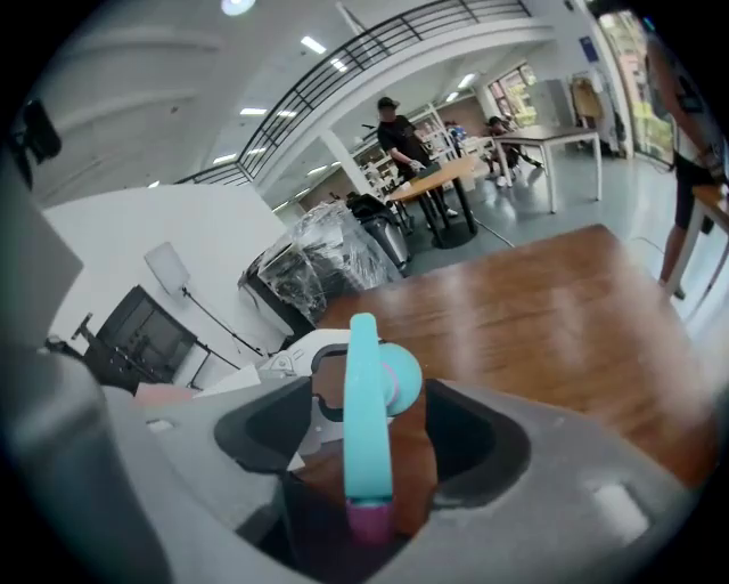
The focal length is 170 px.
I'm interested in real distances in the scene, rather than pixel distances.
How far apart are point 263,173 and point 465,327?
16.354ft

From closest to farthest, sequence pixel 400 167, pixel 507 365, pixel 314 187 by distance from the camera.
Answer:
pixel 507 365 → pixel 400 167 → pixel 314 187

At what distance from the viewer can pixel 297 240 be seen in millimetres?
752

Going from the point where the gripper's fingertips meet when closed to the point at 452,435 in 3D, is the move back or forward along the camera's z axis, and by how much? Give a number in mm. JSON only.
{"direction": "back", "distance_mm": 49}

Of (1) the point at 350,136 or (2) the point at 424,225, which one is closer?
(2) the point at 424,225

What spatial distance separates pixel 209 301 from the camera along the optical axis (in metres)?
1.309

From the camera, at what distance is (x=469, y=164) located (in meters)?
1.176

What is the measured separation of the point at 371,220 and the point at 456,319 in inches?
55.76

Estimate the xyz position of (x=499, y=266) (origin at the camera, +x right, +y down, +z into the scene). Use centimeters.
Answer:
(34.0, -6.7, 37.3)

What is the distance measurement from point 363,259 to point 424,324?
0.701m

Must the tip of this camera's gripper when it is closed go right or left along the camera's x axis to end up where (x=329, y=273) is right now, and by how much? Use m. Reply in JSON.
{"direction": "left", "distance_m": 0.185}

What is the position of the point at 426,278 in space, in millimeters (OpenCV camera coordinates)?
(181, -41, 498)

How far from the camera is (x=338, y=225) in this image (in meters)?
0.903

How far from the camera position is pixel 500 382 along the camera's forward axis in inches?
8.84

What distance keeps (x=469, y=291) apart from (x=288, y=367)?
40.6 cm

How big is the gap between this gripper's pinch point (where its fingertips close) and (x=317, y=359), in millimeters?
78

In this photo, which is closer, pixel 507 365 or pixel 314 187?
pixel 507 365

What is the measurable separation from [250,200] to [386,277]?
7.889 feet

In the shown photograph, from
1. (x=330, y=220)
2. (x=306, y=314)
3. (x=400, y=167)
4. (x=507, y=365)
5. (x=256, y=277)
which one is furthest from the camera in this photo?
(x=400, y=167)

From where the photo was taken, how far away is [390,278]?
1252 mm

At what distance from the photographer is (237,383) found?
103 millimetres

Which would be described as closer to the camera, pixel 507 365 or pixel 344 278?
pixel 507 365

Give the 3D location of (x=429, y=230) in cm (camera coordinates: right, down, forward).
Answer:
(85.3, -82.4, 214.9)

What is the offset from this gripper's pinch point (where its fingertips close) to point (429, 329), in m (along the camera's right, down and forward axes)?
(0.155, 0.031, 0.273)

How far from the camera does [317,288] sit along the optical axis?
2.684 ft

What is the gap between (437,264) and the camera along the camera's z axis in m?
1.656

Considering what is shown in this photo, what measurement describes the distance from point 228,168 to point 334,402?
566.3 centimetres
